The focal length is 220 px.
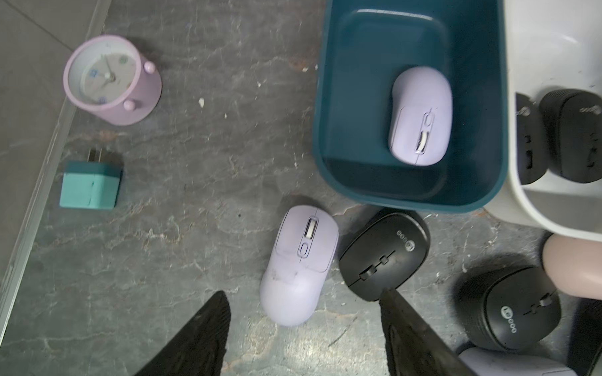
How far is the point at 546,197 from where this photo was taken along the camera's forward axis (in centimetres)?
23.6

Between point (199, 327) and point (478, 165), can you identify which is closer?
point (199, 327)

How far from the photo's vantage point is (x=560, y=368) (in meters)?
0.20

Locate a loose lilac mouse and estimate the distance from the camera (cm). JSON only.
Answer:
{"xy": [299, 265], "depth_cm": 20.3}

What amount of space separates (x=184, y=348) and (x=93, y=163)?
25.8 cm

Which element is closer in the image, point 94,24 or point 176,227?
point 176,227

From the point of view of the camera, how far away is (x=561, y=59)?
0.844ft

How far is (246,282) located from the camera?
238 millimetres

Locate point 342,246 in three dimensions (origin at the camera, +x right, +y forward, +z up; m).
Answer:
(0.045, 0.240, -0.058)

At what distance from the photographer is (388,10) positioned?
0.870 ft

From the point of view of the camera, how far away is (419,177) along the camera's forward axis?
24.2 centimetres

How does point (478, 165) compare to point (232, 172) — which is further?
point (232, 172)

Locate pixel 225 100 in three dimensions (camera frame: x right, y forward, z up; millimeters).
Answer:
(-90, 267, 99)

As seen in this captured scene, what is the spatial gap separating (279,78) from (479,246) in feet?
0.94

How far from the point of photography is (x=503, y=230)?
23.7 cm

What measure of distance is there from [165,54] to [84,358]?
323 millimetres

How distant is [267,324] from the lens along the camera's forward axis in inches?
9.11

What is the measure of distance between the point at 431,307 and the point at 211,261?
0.23 m
